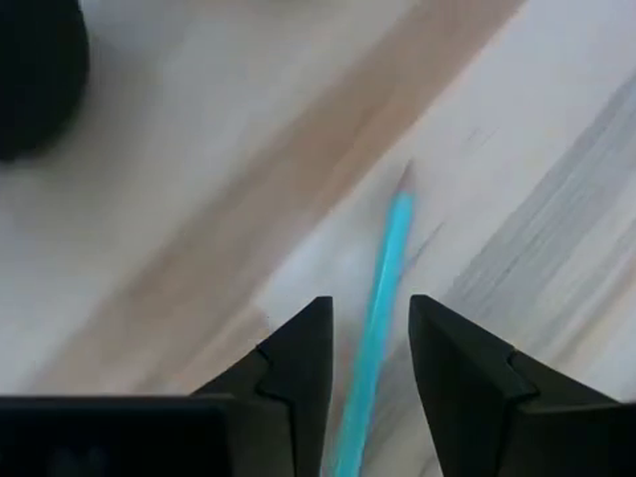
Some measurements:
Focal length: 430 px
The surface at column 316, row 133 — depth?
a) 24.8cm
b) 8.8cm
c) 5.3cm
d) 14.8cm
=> d) 14.8cm
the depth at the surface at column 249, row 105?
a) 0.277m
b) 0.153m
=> b) 0.153m
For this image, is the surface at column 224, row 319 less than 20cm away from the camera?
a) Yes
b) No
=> a) Yes
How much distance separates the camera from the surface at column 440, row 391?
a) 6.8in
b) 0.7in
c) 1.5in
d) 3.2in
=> d) 3.2in
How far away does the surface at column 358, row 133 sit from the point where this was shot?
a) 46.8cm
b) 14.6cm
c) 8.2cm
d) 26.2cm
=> b) 14.6cm
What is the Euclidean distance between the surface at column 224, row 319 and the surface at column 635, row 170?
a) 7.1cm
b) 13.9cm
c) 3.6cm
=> b) 13.9cm
